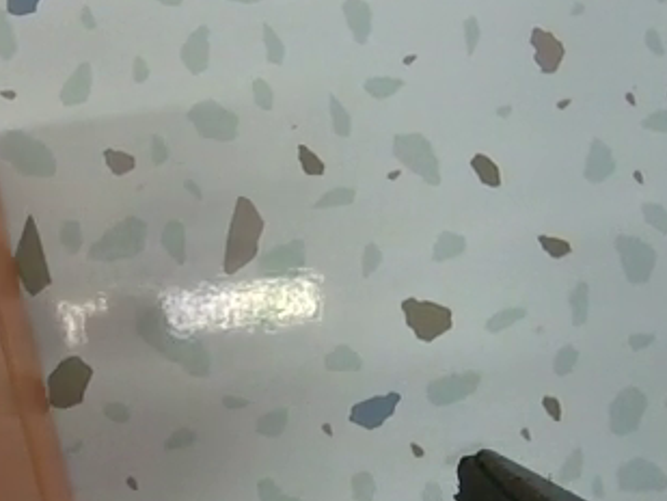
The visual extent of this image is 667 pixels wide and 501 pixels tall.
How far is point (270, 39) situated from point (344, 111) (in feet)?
0.120

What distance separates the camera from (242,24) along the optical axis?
314 millimetres

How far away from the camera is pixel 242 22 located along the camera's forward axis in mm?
314

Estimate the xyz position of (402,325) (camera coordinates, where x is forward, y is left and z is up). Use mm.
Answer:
(318, -25, -28)

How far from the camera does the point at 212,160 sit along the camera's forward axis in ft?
1.006

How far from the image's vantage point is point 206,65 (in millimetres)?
309

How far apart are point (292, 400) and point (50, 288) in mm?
95

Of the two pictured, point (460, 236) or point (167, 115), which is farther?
point (460, 236)

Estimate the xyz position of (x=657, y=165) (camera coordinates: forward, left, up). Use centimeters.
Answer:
(34.8, -12.2, 3.1)

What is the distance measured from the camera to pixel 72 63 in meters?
0.298

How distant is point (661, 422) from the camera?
33.9 centimetres

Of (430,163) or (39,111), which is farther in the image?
(430,163)

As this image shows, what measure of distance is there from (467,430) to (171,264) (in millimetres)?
126

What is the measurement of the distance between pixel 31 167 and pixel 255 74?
86 millimetres

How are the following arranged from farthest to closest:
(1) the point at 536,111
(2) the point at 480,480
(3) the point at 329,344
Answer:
(1) the point at 536,111, (3) the point at 329,344, (2) the point at 480,480

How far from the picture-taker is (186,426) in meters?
0.295

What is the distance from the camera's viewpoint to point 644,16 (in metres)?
0.352

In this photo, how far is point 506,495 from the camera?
128 mm

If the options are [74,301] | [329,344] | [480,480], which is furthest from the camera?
[329,344]

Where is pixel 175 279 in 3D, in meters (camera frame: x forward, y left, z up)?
(0.299, 0.056, -0.010)

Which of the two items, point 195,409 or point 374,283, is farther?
point 374,283

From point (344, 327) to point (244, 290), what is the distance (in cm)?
3.9

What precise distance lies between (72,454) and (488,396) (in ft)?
0.508
